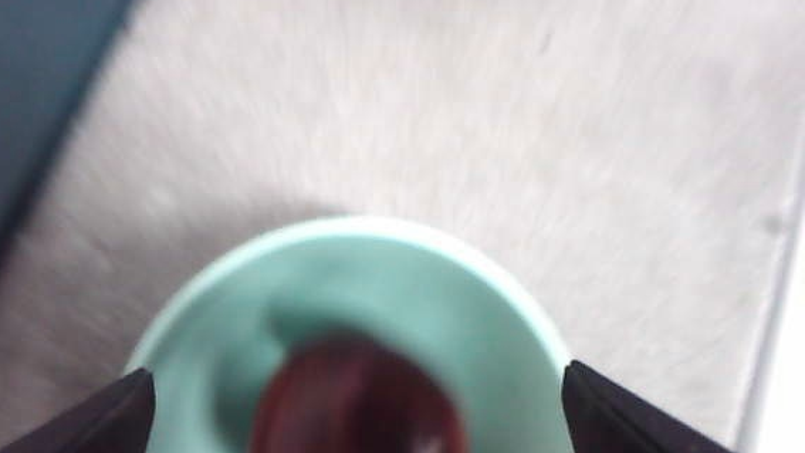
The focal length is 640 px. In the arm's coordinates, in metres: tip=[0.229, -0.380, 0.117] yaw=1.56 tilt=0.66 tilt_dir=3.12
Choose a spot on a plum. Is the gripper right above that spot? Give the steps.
Plum: pixel (359, 448)
Spot straight below the gripper: (364, 394)
Offset right in the image ≈ -0.002 m
Offset up in the image ≈ -0.012 m
Image right, in the arm's axes = (cos(yaw), sin(yaw)) = (cos(1.56), sin(1.56)) = (0.011, 1.000)
Image up, in the arm's axes = (-sin(yaw), cos(yaw)) = (-1.000, 0.011)
Move = offset right × image right + offset up × image up = -0.002 × (0.011, 1.000) + (-0.012) × (-1.000, 0.011) = (0.012, -0.002) m
Target = tip + move = (0.229, -0.380) + (0.012, -0.002) = (0.241, -0.382) m
Distance to move = √(0.012² + (-0.002)²) = 0.012 m
Lined up (within 0.02 m)? 0.012 < 0.02, so yes
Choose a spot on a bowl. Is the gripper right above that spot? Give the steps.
Bowl: pixel (514, 327)
Spot straight below the gripper: (364, 394)
Offset right in the image ≈ 0.040 m
Offset up in the image ≈ 0.018 m
Image right, in the arm's axes = (cos(yaw), sin(yaw)) = (cos(1.56), sin(1.56)) = (0.011, 1.000)
Image up, in the arm's axes = (-sin(yaw), cos(yaw)) = (-1.000, 0.011)
Move = offset right × image right + offset up × image up = 0.040 × (0.011, 1.000) + 0.018 × (-1.000, 0.011) = (-0.018, 0.040) m
Target = tip + move = (0.229, -0.380) + (-0.018, 0.040) = (0.211, -0.340) m
Distance to move = √((-0.018)² + 0.040²) = 0.044 m
Lined up (within 0.02 m)? 0.044 ≥ 0.02, so no
